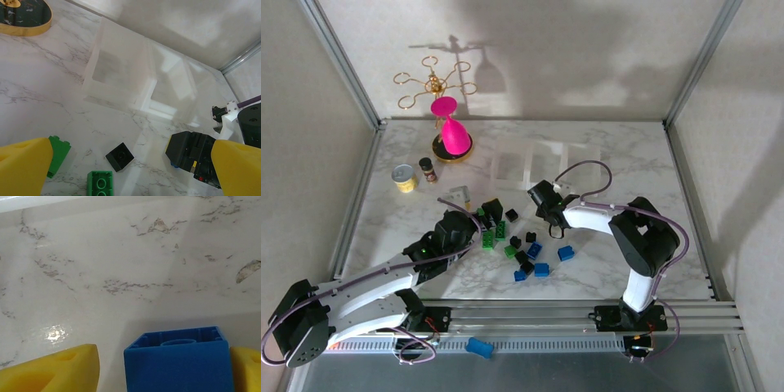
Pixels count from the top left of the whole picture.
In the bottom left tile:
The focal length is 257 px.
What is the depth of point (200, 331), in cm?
9.7
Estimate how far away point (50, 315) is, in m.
0.12
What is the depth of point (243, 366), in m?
0.08
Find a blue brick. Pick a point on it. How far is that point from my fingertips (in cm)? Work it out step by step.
Where the fingertips would meet: at (163, 359), depth ≈ 9.3 cm
Blue brick: at (178, 376), depth ≈ 7.4 cm
Ahead = object depth - fingertip depth = 7.4 - 9.3 = -1.9 cm
Right of the fingertips ≈ 0.4 cm
Down from the fingertips ≈ -0.3 cm
Total distance = sqrt(ahead^2 + right^2 + down^2) = sqrt((-1.9)^2 + 0.4^2 + (-0.3)^2) = 2.0 cm
